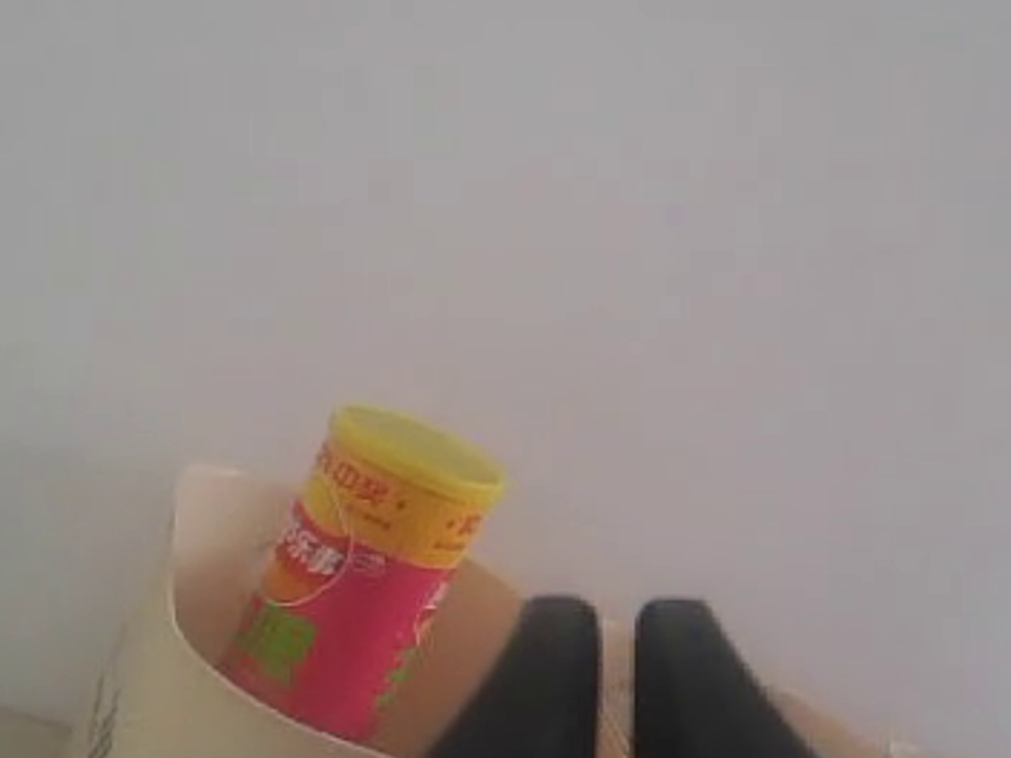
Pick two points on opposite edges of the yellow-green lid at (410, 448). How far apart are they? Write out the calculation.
Physical size ≈ 6.3 cm
Endpoints: (336, 414), (500, 490)
Size in the image = sqrt((500 - 336)^2 + (490 - 414)^2) = 181 px
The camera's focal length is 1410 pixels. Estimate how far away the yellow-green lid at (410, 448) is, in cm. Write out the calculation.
Depth = focal length * physical size / size in the image = 1410 * 6.3 / 181 = 49.1 cm
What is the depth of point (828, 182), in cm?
64.1
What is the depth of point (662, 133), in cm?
62.1
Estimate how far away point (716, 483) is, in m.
0.699
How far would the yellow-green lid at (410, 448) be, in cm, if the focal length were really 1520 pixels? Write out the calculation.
Depth = focal length * physical size / size in the image = 1520 * 6.3 / 181 = 52.9 cm
